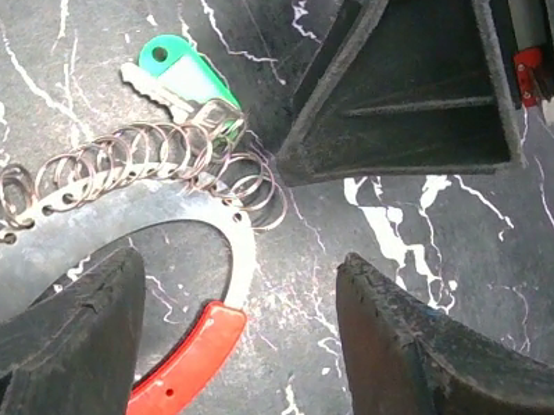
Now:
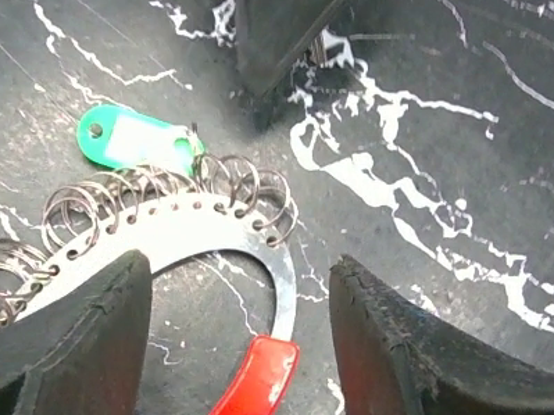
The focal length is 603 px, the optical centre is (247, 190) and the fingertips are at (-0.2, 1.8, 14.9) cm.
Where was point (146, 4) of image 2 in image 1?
out of view
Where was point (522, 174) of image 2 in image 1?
[509, 280]
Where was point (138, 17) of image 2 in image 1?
out of view
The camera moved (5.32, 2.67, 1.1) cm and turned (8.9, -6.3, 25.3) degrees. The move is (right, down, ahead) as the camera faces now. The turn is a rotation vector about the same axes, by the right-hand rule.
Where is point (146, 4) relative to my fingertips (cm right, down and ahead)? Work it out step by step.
Match in image 1: out of view, so can't triangulate
Depth by eye ≈ 25.4 cm
Right of the camera = (x - centre x) × depth / focal length = (146 - 247) × 25.4 / 603 = -4.3 cm
Down from the camera = (y - centre y) × depth / focal length = (4 - 190) × 25.4 / 603 = -7.8 cm
From the fingertips = (right, down, depth) - fingertips = (-4.3, -7.8, 25.4) - (-0.2, 1.8, 14.9) = (-4.1, -9.6, 10.5) cm
Between the fingers? no
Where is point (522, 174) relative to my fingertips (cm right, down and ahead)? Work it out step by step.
Match in image 1: (509, 280)
Lens distortion: small
With the camera's turn undone = (509, 280) rotated by (-8.9, 6.3, -25.3) degrees = (633, 236)
Disparity in x = 633 - 522 = 111 px
Pixels from centre = 633 - 247 = 386 px
Depth = (focal length × move right - pixels from centre × move ahead) / disparity = (603 × 5.32 - 386 × 1.1) / 111 = (3207.96 - 424.6) / 111 = 2783.36 / 111 = 25.1 cm
Right of the camera = (x - centre x) × depth / focal length = (522 - 247) × 25.1 / 603 = 11.4 cm
Down from the camera = (y - centre y) × depth / focal length = (174 - 190) × 25.1 / 603 = -0.7 cm
From the fingertips = (right, down, depth) - fingertips = (11.4, -0.7, 25.1) - (-0.2, 1.8, 14.9) = (11.6, -2.5, 10.2) cm
Between the fingers? no
